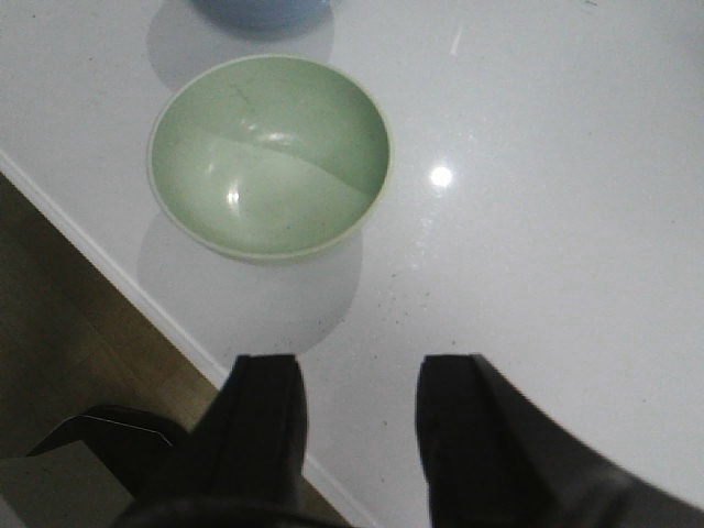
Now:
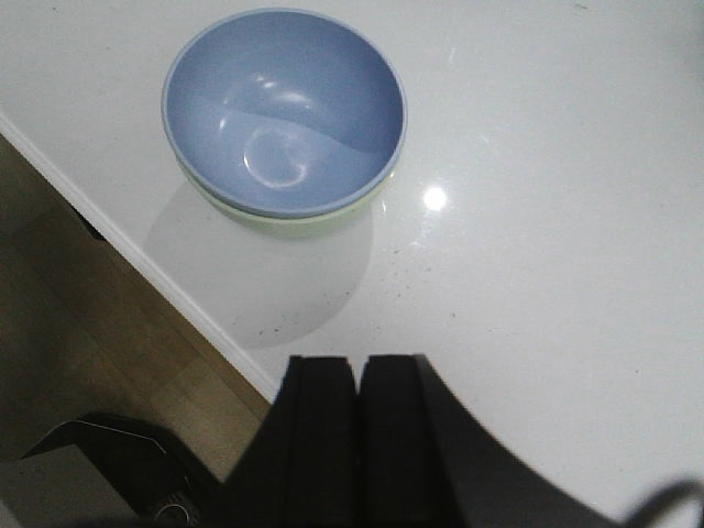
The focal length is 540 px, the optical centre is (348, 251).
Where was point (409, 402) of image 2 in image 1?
on the gripper
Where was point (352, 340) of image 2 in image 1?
[349, 368]
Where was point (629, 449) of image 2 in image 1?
hidden
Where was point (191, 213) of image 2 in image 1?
[181, 238]
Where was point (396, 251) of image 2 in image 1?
[393, 275]
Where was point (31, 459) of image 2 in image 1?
[37, 458]
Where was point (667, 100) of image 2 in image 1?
[677, 106]
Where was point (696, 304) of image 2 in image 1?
out of view
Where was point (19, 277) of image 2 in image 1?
[21, 271]
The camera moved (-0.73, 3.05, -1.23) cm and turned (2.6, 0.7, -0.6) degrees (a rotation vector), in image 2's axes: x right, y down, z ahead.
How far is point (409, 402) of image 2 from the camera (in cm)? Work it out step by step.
In image 1: it moves with the camera, so can't triangulate
Depth by eye ≈ 9.8 cm
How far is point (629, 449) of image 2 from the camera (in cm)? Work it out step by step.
In image 1: hidden, so can't triangulate
Depth by eye ≈ 30.1 cm
